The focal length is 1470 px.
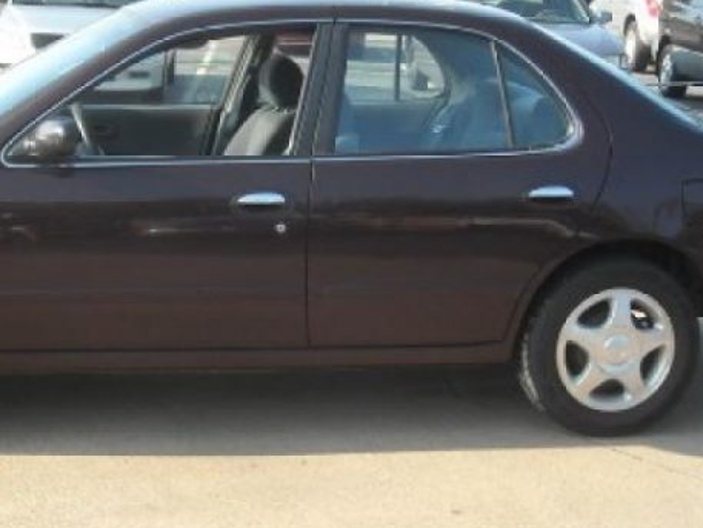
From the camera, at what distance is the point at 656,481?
5.04 meters

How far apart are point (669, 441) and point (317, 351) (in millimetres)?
1333

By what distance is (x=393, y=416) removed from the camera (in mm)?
5504

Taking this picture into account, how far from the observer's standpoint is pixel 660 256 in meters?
5.44

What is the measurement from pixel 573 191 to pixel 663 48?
12.2 meters

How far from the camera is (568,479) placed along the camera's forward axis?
4991mm

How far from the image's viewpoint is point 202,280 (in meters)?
4.89

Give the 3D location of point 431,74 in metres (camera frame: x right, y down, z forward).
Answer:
(0.29, -0.68, 5.32)

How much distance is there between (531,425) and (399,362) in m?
0.62

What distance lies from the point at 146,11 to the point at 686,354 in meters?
2.32

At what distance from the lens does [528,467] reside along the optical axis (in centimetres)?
508

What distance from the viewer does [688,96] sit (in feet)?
57.6

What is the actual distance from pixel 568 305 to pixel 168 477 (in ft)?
5.00

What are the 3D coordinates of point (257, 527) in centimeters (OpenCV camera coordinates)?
(-28, 79, 445)

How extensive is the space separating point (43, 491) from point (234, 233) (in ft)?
3.43

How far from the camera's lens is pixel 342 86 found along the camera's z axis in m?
5.14

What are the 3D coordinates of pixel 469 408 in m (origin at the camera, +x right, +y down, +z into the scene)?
(0.44, 0.54, 5.64)

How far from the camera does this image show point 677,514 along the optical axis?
476 centimetres
